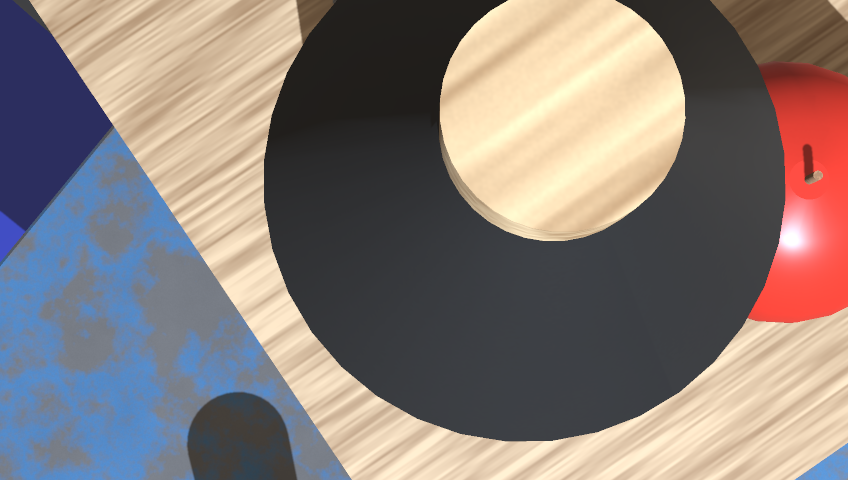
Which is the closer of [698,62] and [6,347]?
[698,62]

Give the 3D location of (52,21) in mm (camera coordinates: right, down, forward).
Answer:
(-115, -67, 522)

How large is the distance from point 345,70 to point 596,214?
2.83 inches

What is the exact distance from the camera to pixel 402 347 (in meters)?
0.27

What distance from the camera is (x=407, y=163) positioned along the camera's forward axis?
23.8 cm

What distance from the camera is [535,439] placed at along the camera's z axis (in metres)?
0.28

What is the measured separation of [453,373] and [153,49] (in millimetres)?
282

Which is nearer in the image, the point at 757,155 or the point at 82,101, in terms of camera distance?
the point at 757,155

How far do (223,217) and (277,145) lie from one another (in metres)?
0.24

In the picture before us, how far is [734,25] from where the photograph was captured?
0.52 m

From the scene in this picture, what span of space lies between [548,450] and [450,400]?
245 millimetres

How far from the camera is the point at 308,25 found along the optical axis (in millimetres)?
522

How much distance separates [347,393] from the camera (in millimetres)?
513

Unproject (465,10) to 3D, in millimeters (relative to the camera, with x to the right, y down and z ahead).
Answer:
(6, -34, 247)

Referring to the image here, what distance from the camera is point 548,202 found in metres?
0.20

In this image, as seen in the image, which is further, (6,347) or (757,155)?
(6,347)

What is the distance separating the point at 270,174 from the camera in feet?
0.93

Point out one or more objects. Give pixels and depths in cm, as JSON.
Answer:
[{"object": "bottle", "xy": [522, 204], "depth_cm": 20.5}]
